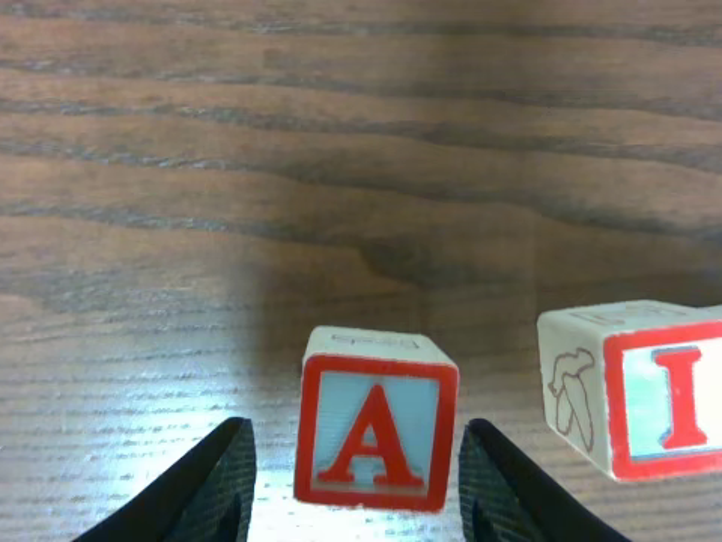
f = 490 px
### which one closer to camera, the point at [522, 321] or the point at [706, 462]?
the point at [706, 462]

### which one closer to camera, the point at [298, 125] or the point at [703, 417]?
the point at [703, 417]

### The point at [345, 146] — depth? A rough figure will do. Don't use digits.
one hundred nineteen millimetres

### From where this photo was taken, how far away is the point at [83, 431]? A rough figure will do. Don't use digits.
one hundred nineteen millimetres

### Determine the distance from the point at [345, 146] to the point at [83, 431]. A rough figure will do. Don't use digits.
ninety-five millimetres

